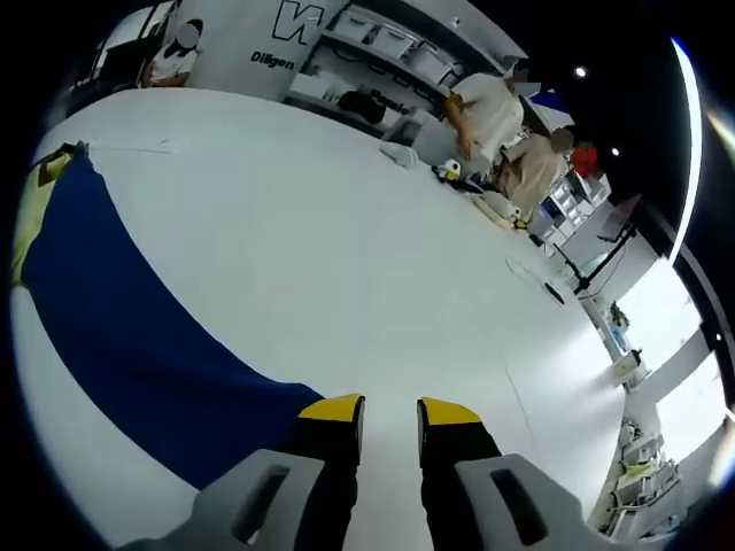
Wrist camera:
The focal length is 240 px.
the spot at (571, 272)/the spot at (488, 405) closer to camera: The spot at (488, 405).
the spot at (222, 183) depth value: 209 millimeters.
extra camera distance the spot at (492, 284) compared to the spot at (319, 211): 124 millimeters.
